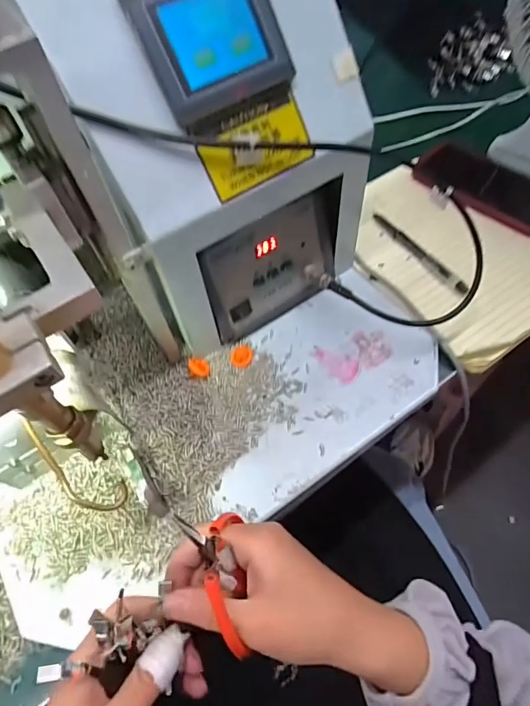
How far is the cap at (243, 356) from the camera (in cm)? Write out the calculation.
Edges: (242, 344), (242, 368)
True span across the view ≈ 2.2 cm
Span in pixels = 368 - 344 = 24 px
Focal length ≈ 440 px
Depth = focal length * true span / span in pixels = 440 * 2.2 / 24 = 40.3 cm
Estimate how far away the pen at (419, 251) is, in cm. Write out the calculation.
Edges: (372, 215), (466, 293)
True span across the view ≈ 12.7 cm
Span in pixels = sqrt((466 - 372)^2 + (293 - 215)^2) = 122 px
Depth = focal length * true span / span in pixels = 440 * 12.7 / 122 = 45.8 cm
